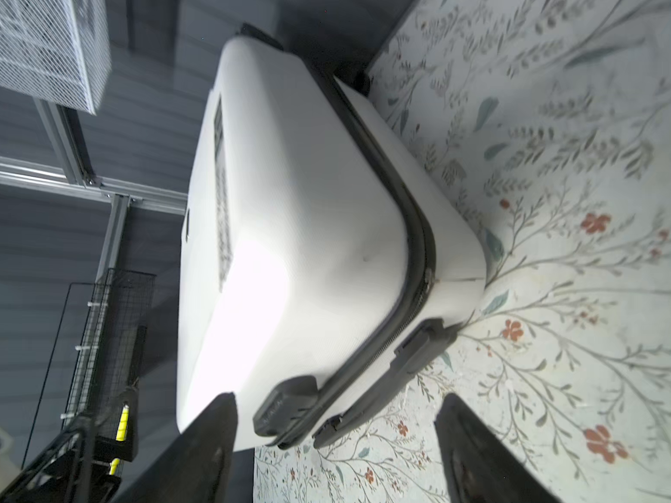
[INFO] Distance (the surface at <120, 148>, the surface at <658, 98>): 33.0in
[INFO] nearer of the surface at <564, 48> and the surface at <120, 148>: The surface at <564, 48>
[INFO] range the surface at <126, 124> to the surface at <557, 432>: 30.7in
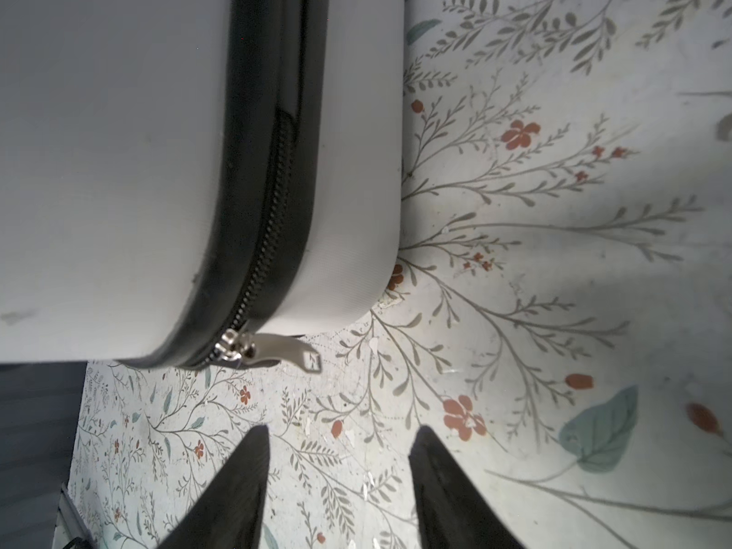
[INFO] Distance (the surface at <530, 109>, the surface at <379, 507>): 7.9in
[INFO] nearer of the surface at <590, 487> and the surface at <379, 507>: The surface at <590, 487>
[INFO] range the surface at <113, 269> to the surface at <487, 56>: 7.4in
